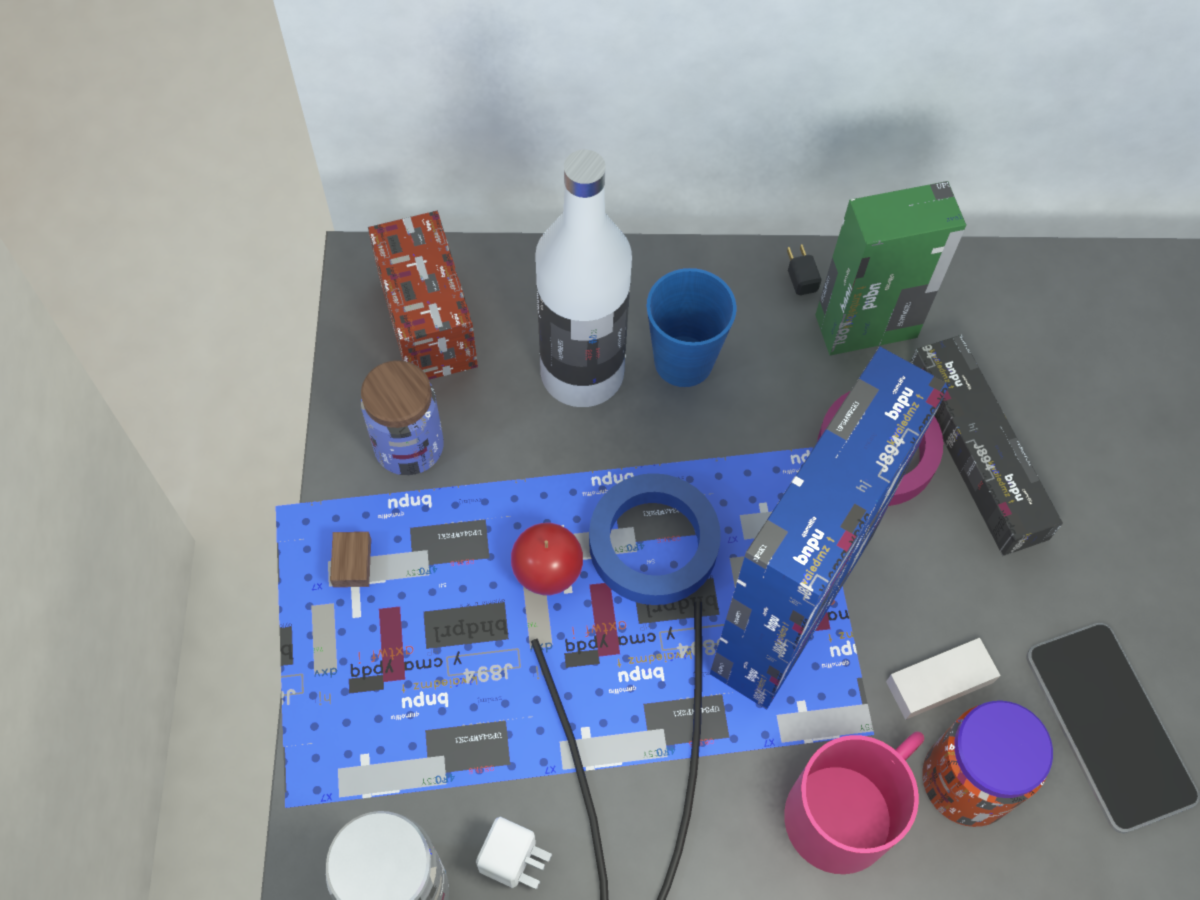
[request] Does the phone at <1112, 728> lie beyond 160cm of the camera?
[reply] no
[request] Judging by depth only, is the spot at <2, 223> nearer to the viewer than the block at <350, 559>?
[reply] no
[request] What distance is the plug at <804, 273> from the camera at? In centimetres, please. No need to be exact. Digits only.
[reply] 131
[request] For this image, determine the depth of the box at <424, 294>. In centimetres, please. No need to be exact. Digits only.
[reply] 122
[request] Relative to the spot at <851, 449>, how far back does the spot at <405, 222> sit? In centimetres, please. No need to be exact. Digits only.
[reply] 31
